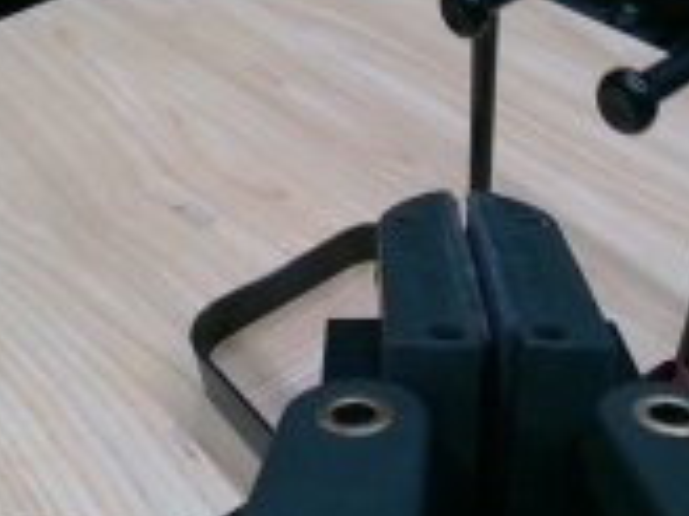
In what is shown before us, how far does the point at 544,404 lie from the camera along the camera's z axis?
0.081m

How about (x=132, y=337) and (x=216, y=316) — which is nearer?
(x=216, y=316)

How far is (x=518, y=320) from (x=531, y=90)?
42.3 cm

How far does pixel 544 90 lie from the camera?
1.598ft

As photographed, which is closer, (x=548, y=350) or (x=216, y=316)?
(x=548, y=350)

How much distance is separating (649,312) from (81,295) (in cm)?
23.7

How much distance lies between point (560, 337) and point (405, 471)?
0.077ft

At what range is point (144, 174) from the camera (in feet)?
1.477

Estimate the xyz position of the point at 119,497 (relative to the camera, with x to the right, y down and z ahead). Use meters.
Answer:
(-0.077, 0.083, 0.321)

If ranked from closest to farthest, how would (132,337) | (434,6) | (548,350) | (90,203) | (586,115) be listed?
(548,350), (132,337), (90,203), (586,115), (434,6)

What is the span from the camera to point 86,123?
0.481 m

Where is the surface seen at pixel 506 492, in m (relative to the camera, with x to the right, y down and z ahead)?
(0.015, 0.021, 0.083)

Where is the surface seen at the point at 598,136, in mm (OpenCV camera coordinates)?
(129, -62, 455)

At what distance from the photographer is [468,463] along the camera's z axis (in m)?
0.084

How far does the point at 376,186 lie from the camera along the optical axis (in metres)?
0.436

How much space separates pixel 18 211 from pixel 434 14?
0.269m

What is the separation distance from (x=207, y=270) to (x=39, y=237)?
0.274 ft

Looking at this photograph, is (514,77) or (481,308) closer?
(481,308)

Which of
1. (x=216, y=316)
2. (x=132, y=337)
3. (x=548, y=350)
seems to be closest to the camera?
(x=548, y=350)

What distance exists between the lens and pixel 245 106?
1.600 ft

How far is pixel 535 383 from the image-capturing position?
3.17 inches

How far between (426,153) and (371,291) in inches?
4.20

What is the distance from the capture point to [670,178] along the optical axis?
0.430 metres
